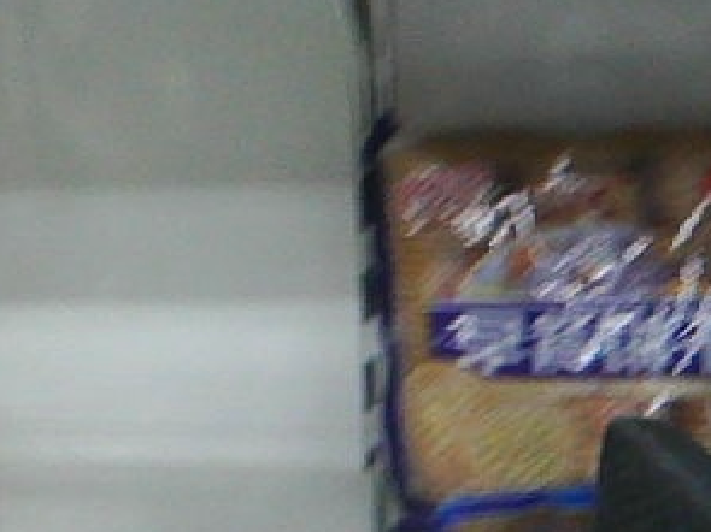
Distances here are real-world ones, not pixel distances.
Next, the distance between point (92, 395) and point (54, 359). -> 28 millimetres or so.
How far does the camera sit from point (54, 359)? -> I'd say 630 millimetres.
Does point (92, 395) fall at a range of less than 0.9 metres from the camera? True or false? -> true
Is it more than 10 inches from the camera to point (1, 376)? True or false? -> true
